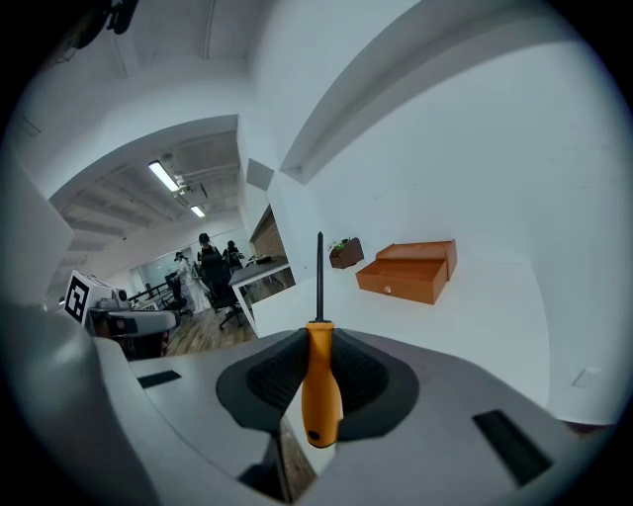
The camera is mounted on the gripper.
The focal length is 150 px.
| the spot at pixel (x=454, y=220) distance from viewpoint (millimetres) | 392 |
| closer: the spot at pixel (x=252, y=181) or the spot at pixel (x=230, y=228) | spot at pixel (x=252, y=181) |
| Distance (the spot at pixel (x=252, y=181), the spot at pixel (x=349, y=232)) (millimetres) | 1067 |
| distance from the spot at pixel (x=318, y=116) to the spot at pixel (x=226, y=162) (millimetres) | 3461 |
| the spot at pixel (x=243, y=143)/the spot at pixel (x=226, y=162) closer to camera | spot at pixel (x=243, y=143) |
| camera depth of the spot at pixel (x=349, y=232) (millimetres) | 876 |
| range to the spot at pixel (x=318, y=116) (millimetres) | 571 |
